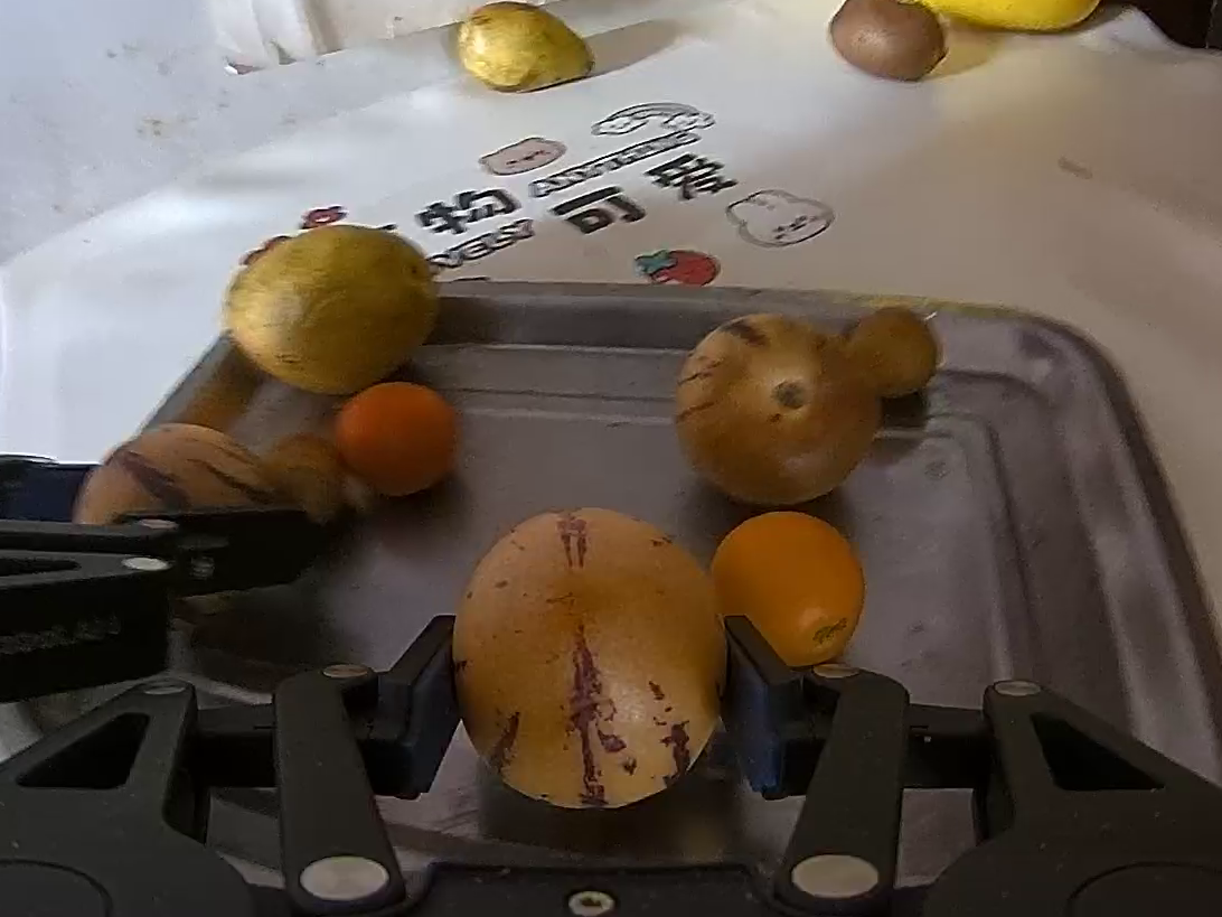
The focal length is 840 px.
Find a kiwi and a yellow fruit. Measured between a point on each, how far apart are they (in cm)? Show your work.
Kiwi: at (883, 35), depth: about 39.1 cm
Yellow fruit: at (330, 308), depth: about 23.8 cm
Difference across the image: about 29.2 cm
Depth difference = 39.1 - 23.8 = 15.3 cm
Straight-line distance = sqrt(difference across the image^2 + depth difference^2) = sqrt(29.2^2 + 15.3^2) = 33.0 cm
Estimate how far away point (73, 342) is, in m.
0.327
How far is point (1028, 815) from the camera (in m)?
0.060
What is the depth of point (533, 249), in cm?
32.7
